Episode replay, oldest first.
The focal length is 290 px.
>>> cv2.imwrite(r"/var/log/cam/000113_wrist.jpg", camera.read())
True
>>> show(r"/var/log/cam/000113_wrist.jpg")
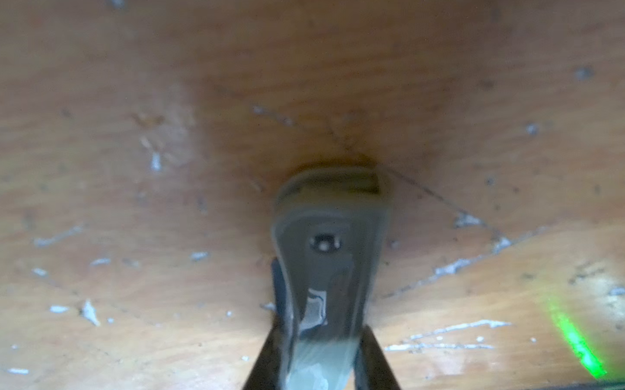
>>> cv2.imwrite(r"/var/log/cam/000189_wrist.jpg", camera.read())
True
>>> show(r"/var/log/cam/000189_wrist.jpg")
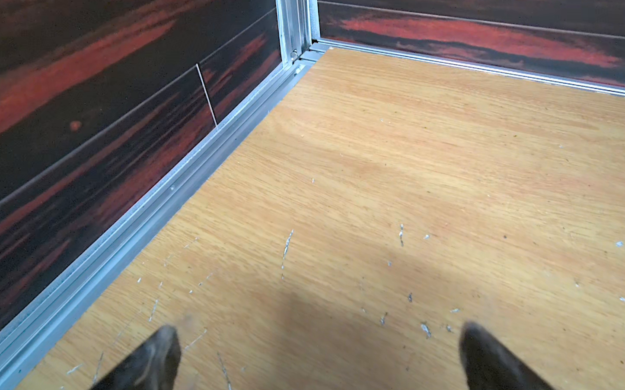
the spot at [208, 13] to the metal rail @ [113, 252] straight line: 9.6 inches
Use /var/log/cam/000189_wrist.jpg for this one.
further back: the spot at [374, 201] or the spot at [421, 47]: The spot at [421, 47]
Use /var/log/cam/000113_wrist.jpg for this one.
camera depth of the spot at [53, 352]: 3.8 inches
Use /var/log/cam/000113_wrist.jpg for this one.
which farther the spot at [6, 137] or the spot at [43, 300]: The spot at [43, 300]
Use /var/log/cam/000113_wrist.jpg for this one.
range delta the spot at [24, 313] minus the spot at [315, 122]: 1.3 inches
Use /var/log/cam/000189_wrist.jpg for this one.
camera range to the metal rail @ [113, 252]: 10.1 inches
